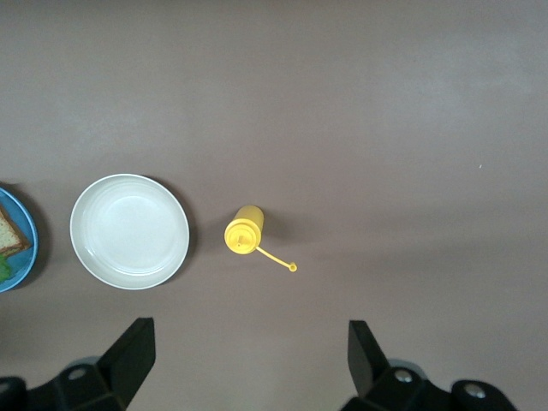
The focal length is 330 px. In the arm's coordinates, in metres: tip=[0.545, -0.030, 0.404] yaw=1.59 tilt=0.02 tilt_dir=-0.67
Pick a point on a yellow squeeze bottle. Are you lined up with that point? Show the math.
Yellow squeeze bottle: pixel (244, 230)
Spot straight below the gripper: (269, 211)
Gap right in the image ≈ -0.029 m
Gap up in the image ≈ -0.003 m
Image right, in the arm's axes = (cos(yaw), sin(yaw)) = (cos(1.59), sin(1.59)) = (-0.019, 1.000)
Image up, in the arm's axes = (-sin(yaw), cos(yaw)) = (-1.000, -0.019)
Move = gap right * image right + gap up * image up = -0.029 * (-0.019, 1.000) + (-0.003) * (-1.000, -0.019) = (0.004, -0.029) m
Goal = tip + move = (0.545, -0.030) + (0.004, -0.029) = (0.549, -0.059) m
Length of the move = sqrt(0.004^2 + (-0.029)^2) = 0.029 m
Lined up (within 0.02 m)? 0.029 >= 0.02, so no
